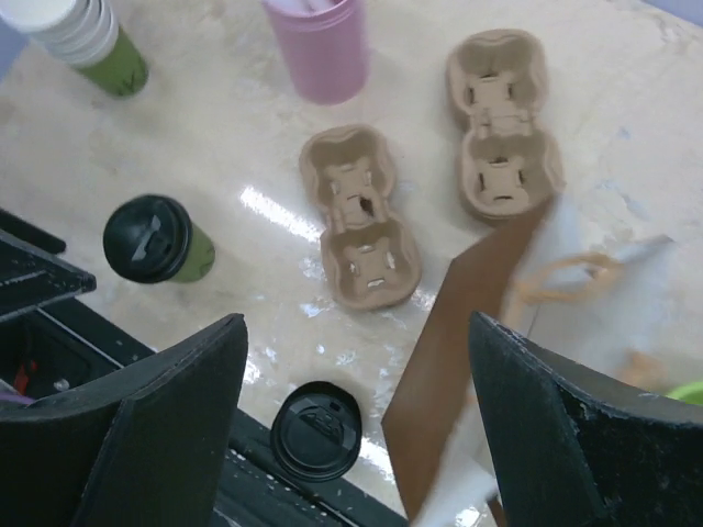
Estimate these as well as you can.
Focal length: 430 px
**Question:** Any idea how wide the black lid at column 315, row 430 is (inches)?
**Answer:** 3.6 in

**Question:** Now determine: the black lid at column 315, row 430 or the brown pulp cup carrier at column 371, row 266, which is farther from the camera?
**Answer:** The brown pulp cup carrier

